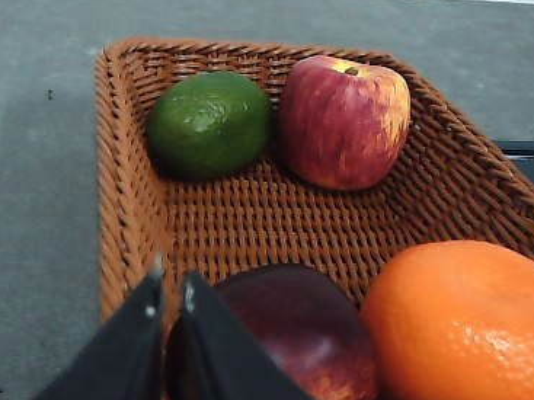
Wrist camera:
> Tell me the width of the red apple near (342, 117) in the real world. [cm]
6.8 centimeters
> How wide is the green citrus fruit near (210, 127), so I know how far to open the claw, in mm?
70 millimeters
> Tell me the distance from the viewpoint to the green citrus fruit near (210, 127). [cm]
34.3 centimeters
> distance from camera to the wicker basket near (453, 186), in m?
0.337 meters
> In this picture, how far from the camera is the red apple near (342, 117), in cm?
34.0 centimeters
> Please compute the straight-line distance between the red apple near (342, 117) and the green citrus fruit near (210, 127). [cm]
6.8 centimeters
